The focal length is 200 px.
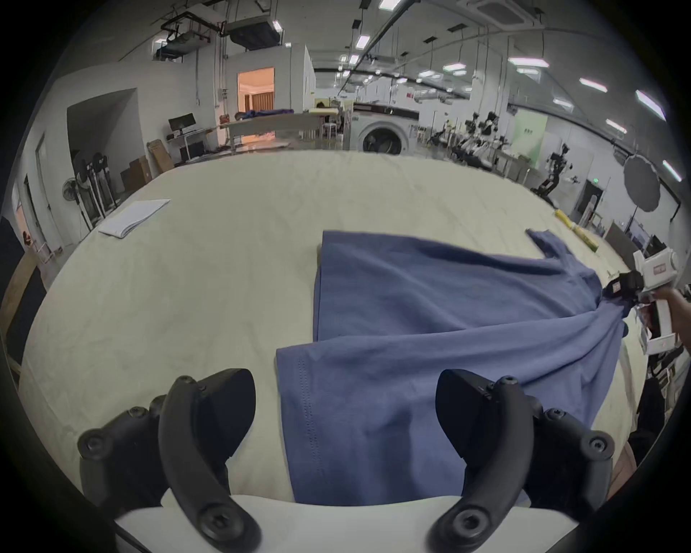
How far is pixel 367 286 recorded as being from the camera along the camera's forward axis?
0.602 ft

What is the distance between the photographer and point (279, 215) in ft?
0.976

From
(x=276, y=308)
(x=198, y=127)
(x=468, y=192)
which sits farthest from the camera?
(x=198, y=127)

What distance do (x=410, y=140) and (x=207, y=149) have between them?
5.399 metres

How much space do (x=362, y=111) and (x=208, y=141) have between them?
5.194m

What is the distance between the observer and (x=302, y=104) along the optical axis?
4.370m

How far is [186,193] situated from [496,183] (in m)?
1.112

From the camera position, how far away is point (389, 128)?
1.395m

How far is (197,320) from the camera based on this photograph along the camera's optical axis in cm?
15.6

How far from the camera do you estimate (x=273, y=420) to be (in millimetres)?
112

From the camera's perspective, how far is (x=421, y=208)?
35.2cm

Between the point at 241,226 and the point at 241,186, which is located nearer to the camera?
the point at 241,226

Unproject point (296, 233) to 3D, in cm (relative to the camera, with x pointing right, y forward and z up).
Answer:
(-6.7, 26.3, 5.7)

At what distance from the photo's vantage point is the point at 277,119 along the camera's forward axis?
1134mm

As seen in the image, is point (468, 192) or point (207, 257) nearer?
point (207, 257)

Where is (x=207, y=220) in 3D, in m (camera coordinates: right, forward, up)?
(-0.230, 0.279, 0.093)

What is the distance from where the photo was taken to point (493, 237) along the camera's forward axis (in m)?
0.314

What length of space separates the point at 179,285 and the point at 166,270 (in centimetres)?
4.5

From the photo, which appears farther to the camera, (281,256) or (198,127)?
(198,127)

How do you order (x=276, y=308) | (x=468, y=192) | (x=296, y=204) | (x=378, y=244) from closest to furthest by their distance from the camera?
1. (x=276, y=308)
2. (x=378, y=244)
3. (x=296, y=204)
4. (x=468, y=192)

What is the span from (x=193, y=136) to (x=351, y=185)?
6021 mm

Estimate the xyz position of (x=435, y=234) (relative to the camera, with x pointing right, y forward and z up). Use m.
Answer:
(0.138, 0.292, 0.065)

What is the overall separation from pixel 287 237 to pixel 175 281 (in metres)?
0.154
